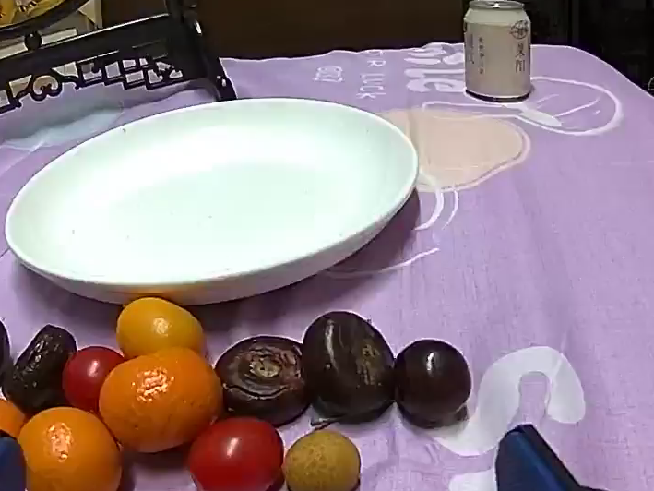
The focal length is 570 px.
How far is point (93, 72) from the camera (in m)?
0.586
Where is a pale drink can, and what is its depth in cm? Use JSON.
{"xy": [499, 29], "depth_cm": 44.7}
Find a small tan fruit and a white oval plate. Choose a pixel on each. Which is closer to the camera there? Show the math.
Small tan fruit: at (319, 466), depth ≈ 17.6 cm
White oval plate: at (217, 199), depth ≈ 37.3 cm
Compare the depths: 17.6 < 37.3
Closer: small tan fruit
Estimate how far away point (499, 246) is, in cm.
28.7
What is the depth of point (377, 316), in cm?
26.3
